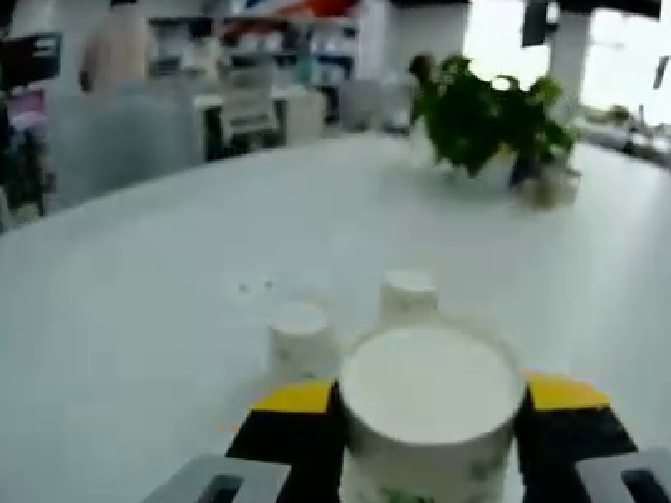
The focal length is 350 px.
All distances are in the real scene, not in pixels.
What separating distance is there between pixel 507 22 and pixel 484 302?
566.3cm

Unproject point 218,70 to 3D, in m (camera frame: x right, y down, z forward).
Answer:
(-1.491, -2.043, 3.633)

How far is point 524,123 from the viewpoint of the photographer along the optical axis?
0.621m

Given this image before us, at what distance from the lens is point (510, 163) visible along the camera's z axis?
2.324ft

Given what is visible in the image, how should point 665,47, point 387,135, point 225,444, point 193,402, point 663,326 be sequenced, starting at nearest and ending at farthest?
1. point 225,444
2. point 193,402
3. point 663,326
4. point 387,135
5. point 665,47

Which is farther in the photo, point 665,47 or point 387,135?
point 665,47

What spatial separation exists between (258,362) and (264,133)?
8.848ft

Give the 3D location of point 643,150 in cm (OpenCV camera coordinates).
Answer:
(248.9, -83.2, 200.8)

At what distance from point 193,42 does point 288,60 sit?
143.4 cm

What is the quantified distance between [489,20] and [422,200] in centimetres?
546.7

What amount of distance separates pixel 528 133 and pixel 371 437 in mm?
739

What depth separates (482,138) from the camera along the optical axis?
2.132 ft

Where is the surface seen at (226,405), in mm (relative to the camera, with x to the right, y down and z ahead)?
(-106, 139, 293)

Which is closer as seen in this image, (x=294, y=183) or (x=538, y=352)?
(x=538, y=352)

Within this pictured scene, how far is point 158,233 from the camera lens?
587mm

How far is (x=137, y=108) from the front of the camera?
793 millimetres

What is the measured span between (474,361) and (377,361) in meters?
0.028

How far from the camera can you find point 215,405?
0.292m

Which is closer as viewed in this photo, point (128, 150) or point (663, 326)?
point (663, 326)

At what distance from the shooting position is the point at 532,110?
60.3 centimetres

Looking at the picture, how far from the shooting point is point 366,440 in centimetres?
8.5

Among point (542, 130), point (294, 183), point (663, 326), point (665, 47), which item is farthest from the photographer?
point (665, 47)

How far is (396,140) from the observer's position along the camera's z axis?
122.2 cm
